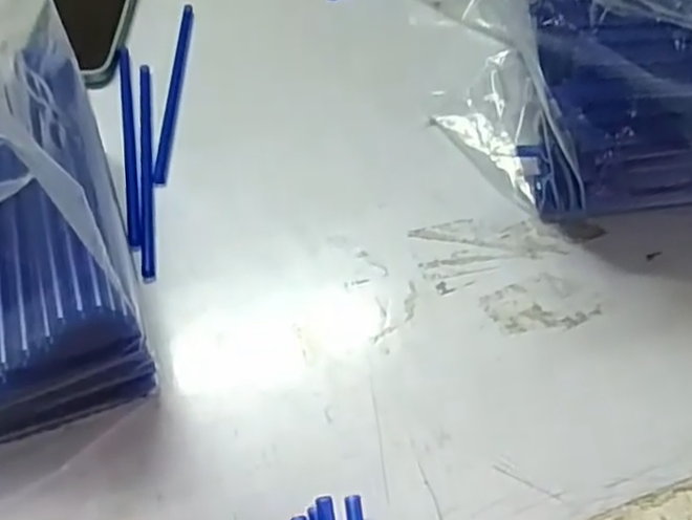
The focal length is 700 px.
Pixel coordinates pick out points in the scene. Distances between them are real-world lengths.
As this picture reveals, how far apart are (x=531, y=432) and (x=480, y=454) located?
32mm

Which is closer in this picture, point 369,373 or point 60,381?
point 60,381

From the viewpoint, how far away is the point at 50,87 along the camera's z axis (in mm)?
413

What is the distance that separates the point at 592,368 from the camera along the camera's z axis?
1.369 feet

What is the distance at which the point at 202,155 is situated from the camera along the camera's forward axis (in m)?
0.526

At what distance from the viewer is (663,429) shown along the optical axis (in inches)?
15.47

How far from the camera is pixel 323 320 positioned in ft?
1.434

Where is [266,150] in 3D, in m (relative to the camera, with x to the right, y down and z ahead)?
(-0.059, -0.082, 0.529)

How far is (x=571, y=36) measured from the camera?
0.443 metres

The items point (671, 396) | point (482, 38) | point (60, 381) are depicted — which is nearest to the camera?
point (60, 381)

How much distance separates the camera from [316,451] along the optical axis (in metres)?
0.386

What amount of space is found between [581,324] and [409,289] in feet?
0.354

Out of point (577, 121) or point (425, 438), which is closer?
point (425, 438)

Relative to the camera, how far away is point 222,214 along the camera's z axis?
0.490 metres

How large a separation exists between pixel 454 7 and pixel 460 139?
176 millimetres

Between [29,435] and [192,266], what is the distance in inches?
5.52

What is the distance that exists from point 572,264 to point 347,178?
16.8cm

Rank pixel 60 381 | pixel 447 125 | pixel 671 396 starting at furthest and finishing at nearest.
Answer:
pixel 447 125 → pixel 671 396 → pixel 60 381

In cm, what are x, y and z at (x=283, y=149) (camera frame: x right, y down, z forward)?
(-4.7, -8.3, 52.9)

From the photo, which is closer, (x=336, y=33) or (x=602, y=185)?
(x=602, y=185)

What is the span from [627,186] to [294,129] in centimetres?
24.6

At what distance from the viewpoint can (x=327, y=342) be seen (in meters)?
0.427

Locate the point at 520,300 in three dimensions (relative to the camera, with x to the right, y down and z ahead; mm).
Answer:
(110, 25, 444)
